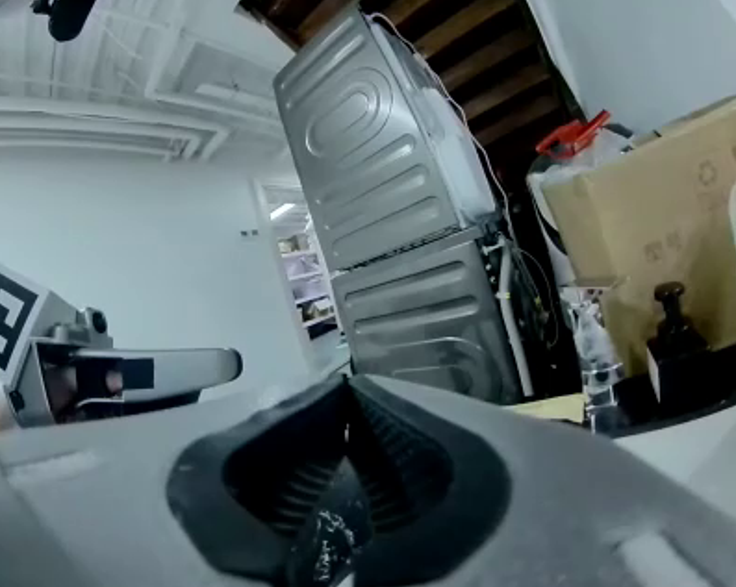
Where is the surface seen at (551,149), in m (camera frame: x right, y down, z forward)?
(0.464, -0.334, 0.570)

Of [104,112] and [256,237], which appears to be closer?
[104,112]

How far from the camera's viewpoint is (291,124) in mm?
874

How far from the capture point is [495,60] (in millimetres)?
1290

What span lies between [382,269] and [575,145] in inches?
23.29

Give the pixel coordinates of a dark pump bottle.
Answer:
(668,326)

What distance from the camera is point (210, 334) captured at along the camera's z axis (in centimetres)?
192.6

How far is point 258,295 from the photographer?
2.305 m

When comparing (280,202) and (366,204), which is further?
(280,202)

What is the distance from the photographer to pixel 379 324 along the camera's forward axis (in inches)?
34.72

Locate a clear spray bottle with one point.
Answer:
(597,347)

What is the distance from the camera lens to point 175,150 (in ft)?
5.720

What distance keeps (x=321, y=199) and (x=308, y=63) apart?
0.512 meters

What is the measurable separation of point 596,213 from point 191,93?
2.203 meters

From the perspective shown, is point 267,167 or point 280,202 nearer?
point 267,167

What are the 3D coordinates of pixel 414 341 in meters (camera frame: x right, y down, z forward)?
(0.135, 0.141, 0.826)

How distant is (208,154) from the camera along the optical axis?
1973 mm

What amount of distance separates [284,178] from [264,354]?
1.835 m

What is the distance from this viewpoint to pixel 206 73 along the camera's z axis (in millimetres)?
1366
